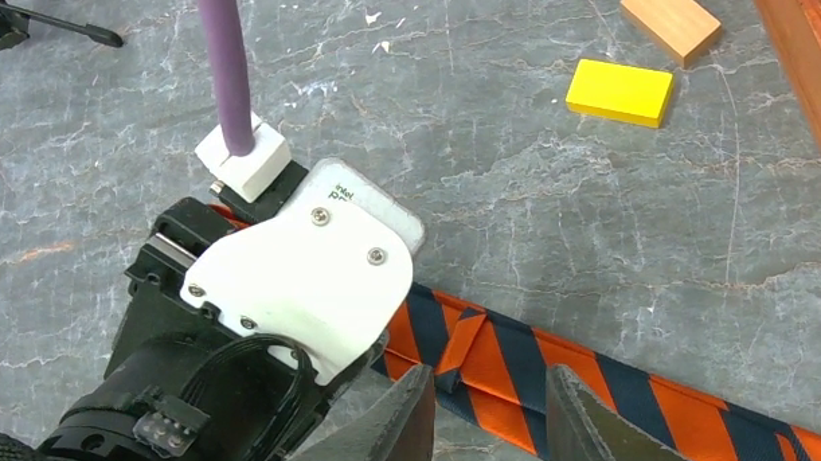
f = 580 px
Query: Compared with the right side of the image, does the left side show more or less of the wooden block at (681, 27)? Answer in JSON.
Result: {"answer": "less"}
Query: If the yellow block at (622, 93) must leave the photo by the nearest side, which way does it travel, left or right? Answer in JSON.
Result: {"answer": "right"}
